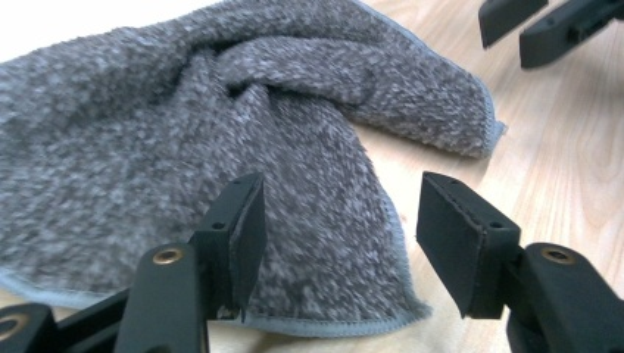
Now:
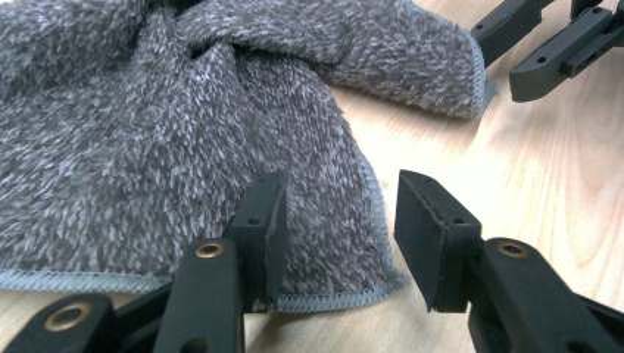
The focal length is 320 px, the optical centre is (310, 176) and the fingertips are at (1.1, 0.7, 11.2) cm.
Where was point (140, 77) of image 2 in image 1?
[183, 113]
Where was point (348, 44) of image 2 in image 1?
[371, 88]
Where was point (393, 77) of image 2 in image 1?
[412, 119]
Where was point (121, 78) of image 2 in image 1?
[164, 112]
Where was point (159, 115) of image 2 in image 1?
[207, 153]
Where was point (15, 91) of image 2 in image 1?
[71, 124]
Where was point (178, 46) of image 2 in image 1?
[218, 86]
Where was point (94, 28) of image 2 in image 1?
[145, 69]
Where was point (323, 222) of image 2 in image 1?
[348, 253]
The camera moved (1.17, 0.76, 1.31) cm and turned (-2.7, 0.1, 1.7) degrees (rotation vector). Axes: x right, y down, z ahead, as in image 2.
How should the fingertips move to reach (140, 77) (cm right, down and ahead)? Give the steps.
Match in image 1: (183, 113)
Lens distortion: small
Without the rotation = (183, 113) rotated by (2.7, -0.1, -1.7) degrees = (179, 101)
Shift in x = 179 − 140 = 39 px
Pixels from centre = 179 − 310 = -131 px
Depth = (focal length × move right − pixels from centre × move ahead) ÷ shift = (320 × 1.17 − (-131) × 1.31) ÷ 39 = (374.4 − (-171.61)) ÷ 39 = 546.01 ÷ 39 = 14.0 cm
Right of the camera = (x − centre x) × depth ÷ focal length = (140 − 310) × 14.0 ÷ 320 = -7.4 cm
Down from the camera = (y − centre y) × depth ÷ focal length = (77 − 176) × 14.0 ÷ 320 = -4.3 cm
From the fingertips = (right, down, depth) − fingertips = (-7.4, -4.3, 14.0) − (1.1, 0.7, 11.2) = (-8.5, -5.0, 2.8) cm
If I closed now, would that point be between the fingertips? no
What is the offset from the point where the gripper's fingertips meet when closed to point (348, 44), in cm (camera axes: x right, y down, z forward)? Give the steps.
Match in image 1: (371, 88)
Lens distortion: small
Without the rotation = (371, 88) rotated by (2.7, -0.1, -1.7) degrees = (368, 70)
Shift in y = 70 − 44 = 26 px
Pixels from centre = 70 − 176 = -106 px
Depth = (focal length × move down − pixels from centre × move ahead) ÷ shift = (320 × 0.76 − (-106) × 1.31) ÷ 26 = (243.2 − (-138.86)) ÷ 26 = 382.06 ÷ 26 = 14.7 cm
Right of the camera = (x − centre x) × depth ÷ focal length = (348 − 310) × 14.7 ÷ 320 = 1.7 cm
Down from the camera = (y − centre y) × depth ÷ focal length = (44 − 176) × 14.7 ÷ 320 = -6.1 cm
From the fingertips = (right, down, depth) − fingertips = (1.7, -6.1, 14.7) − (1.1, 0.7, 11.2) = (0.6, -6.8, 3.5) cm
If I closed now, would that point be between the fingertips? no
